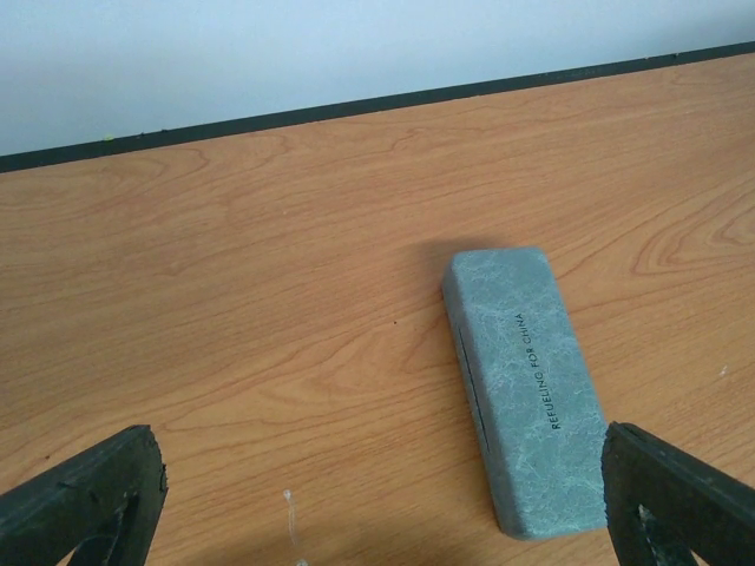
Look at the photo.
What's the depth to the grey case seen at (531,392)? [millimeters] Roughly is fine. Use a full sentence.
=> The grey case sits 247 mm from the camera.
how much left or right till im lined up with the grey case
[millimeters] Roughly is fine. Use a full sentence.
=> Relative to the jaws, the side-to-side position of the grey case is 82 mm to the right.
